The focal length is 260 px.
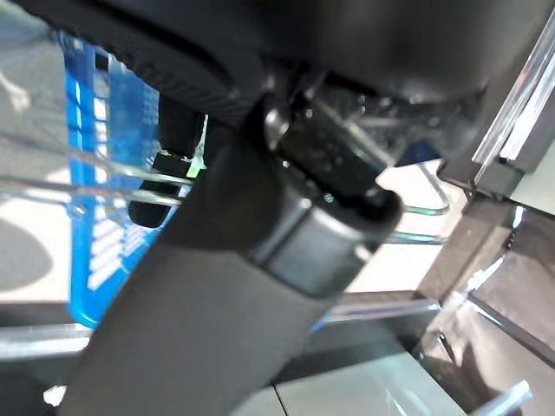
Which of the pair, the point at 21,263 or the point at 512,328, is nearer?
the point at 21,263

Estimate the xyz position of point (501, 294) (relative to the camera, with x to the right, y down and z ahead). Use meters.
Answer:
(0.993, 0.328, 1.155)

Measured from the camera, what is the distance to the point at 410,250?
1.118 meters

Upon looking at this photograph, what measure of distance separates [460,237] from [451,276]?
181 millimetres

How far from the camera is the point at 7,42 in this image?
14.98 inches

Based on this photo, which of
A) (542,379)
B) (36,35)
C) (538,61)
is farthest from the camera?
(542,379)

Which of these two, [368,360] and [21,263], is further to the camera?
[368,360]

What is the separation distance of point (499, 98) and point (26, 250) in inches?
50.98

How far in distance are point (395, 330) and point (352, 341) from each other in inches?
9.19

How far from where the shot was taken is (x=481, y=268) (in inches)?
46.35

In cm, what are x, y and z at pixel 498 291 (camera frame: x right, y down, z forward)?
(98.7, 31.9, 116.7)

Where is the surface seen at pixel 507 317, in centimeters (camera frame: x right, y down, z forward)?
(98.4, 41.7, 111.1)

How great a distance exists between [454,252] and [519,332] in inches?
15.82

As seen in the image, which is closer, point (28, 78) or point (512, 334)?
point (28, 78)

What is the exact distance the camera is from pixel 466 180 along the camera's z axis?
2.825 feet

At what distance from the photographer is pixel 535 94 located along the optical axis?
0.749 metres

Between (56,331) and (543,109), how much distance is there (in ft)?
4.466

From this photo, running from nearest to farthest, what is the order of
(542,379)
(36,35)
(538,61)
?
(36,35) → (538,61) → (542,379)

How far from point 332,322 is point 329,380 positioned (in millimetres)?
308

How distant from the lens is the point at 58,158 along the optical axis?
0.475 metres

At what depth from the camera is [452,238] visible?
3.923ft

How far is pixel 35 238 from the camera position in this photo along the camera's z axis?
0.512 m

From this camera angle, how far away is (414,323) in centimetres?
114.0
